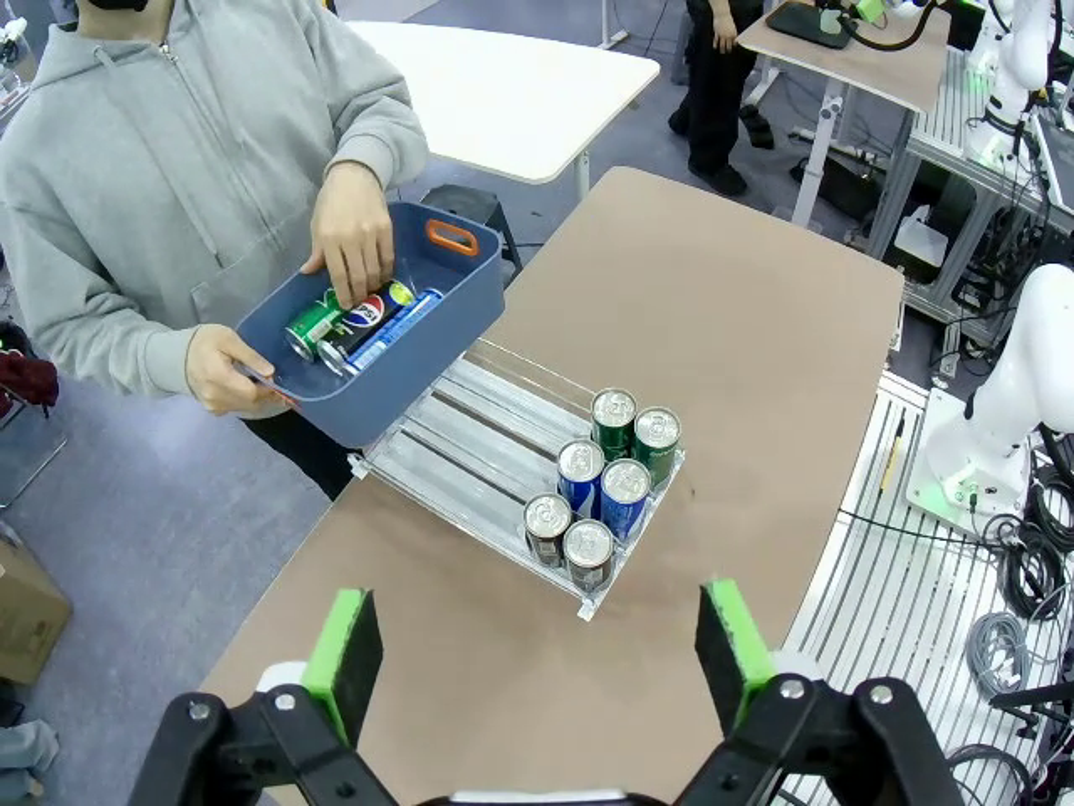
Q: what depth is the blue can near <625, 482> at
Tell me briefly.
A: Around 622 mm.
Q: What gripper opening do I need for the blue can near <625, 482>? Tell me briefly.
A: Maybe 46 mm.
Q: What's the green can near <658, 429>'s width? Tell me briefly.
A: Probably around 46 mm.
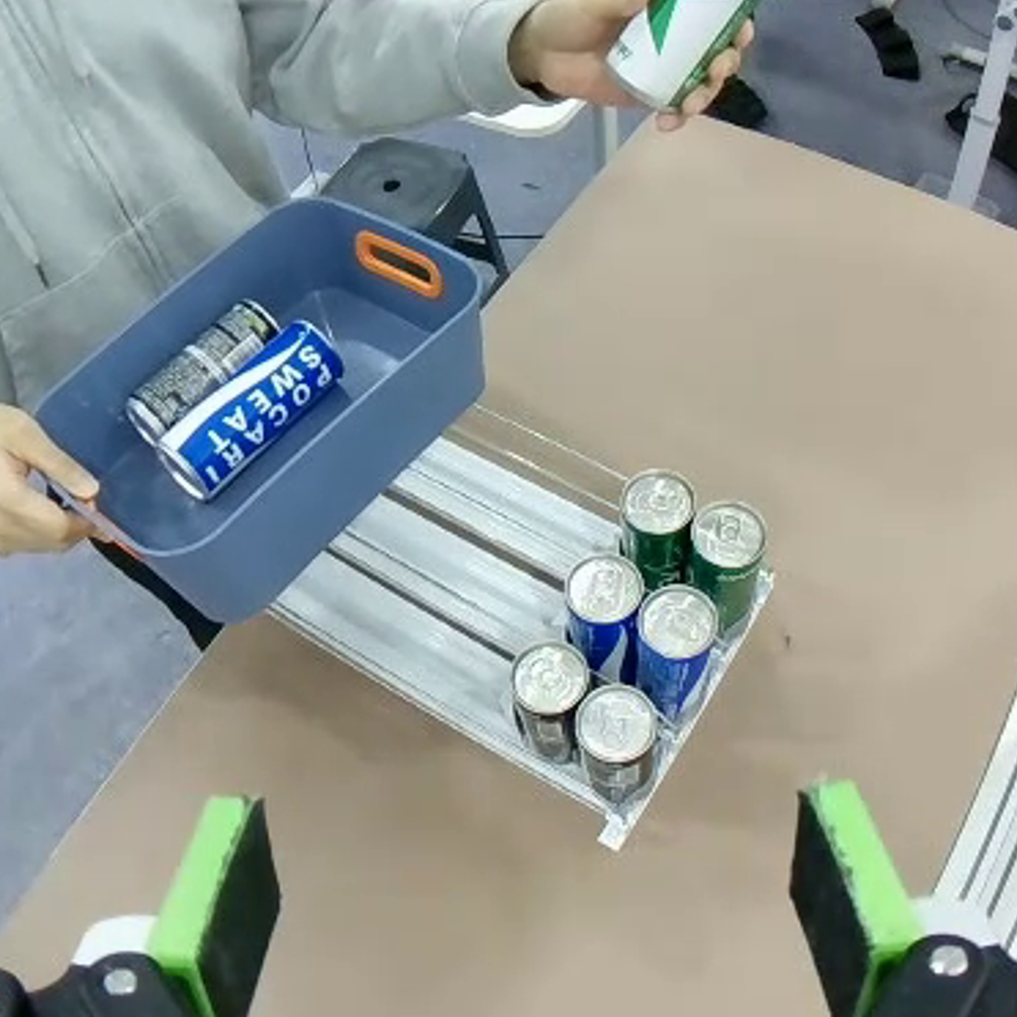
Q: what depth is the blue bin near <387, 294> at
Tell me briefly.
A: Around 705 mm.
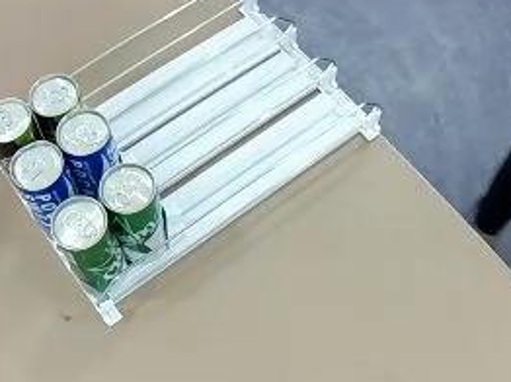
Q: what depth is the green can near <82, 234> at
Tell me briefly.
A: Around 606 mm.
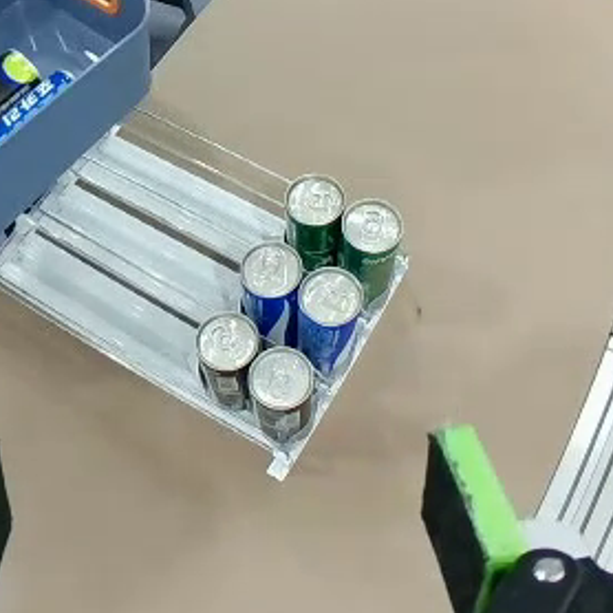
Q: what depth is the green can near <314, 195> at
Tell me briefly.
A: Around 674 mm.
